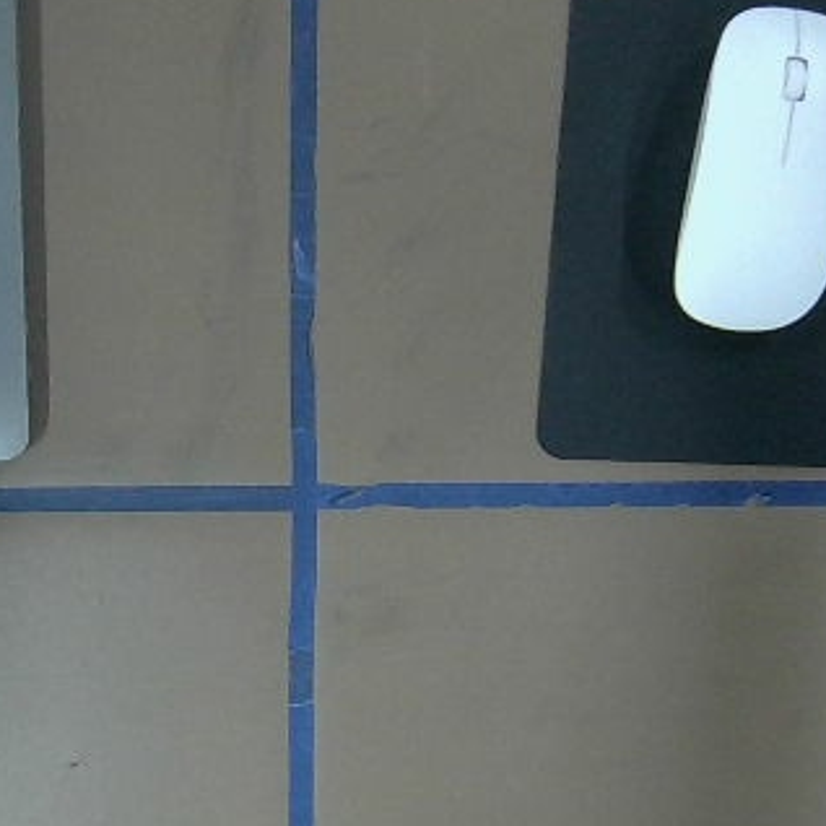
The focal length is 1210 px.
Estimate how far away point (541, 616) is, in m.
0.480
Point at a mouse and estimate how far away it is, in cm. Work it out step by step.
Location: (788, 97)
Opposite edges: (744, 331), (805, 12)
Size in the image = √((805 − 744)² + (331 − 12)²) = 325 px
Real size ≈ 11.1 cm
Depth = focal length × real size ÷ size in the image = 1210 × 11.1 ÷ 325 = 41.3 cm
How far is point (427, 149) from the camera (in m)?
0.447
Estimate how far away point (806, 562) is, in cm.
47.6
